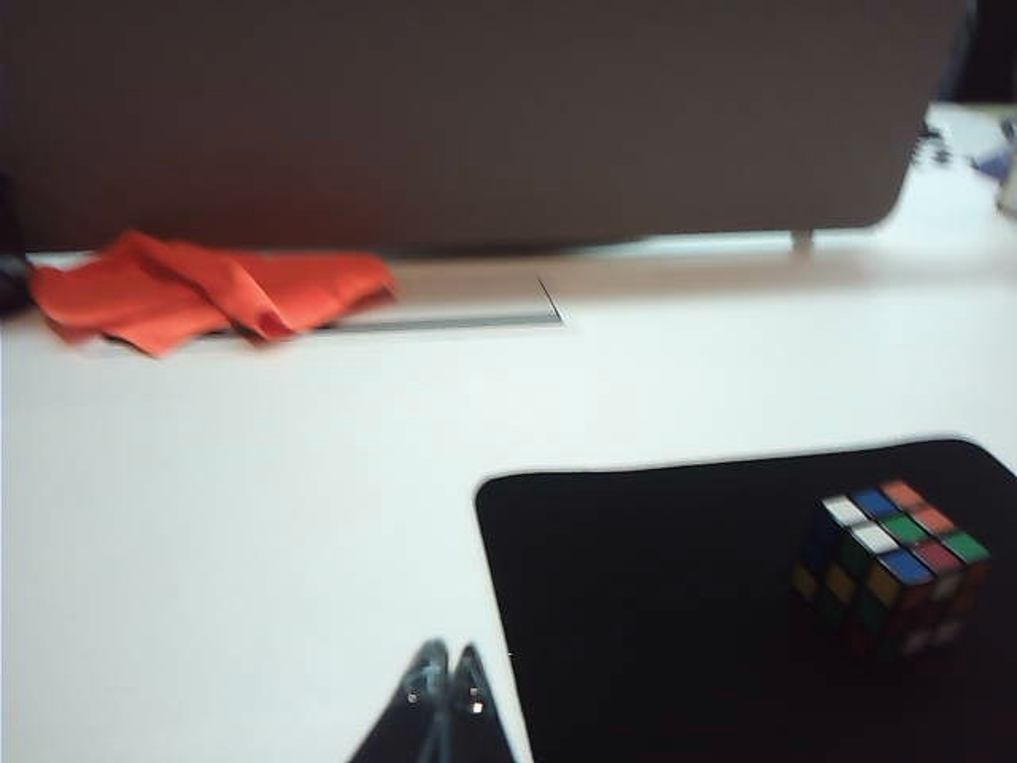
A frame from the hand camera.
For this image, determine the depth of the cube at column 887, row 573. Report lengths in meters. 0.328
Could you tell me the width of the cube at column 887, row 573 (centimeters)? 9.2
